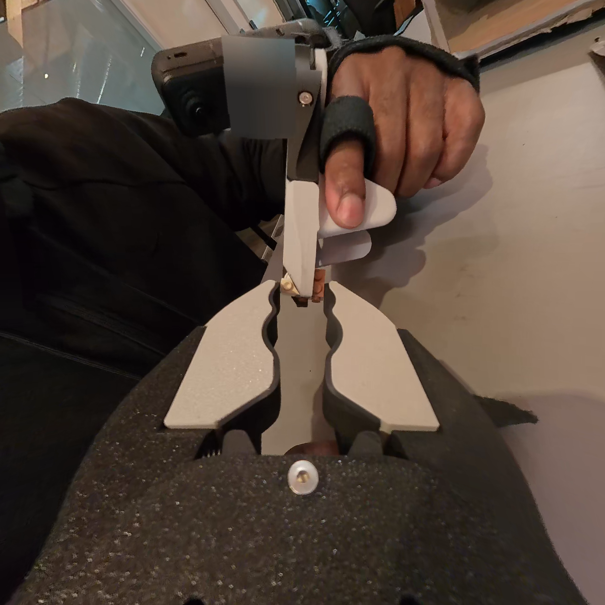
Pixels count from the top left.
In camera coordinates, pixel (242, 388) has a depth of 7.1cm.
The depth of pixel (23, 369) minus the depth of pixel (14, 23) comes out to -167.9cm.
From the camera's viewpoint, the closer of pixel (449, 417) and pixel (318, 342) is pixel (449, 417).
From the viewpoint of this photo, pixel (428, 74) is 13.8cm away.
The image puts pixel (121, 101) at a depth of 223.5cm.
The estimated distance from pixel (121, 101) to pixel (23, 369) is 307.2cm.
